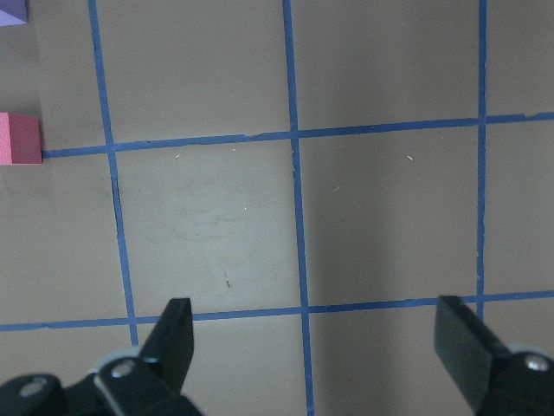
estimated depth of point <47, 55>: 51 cm
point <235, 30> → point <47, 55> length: 24 cm
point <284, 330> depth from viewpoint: 56 cm
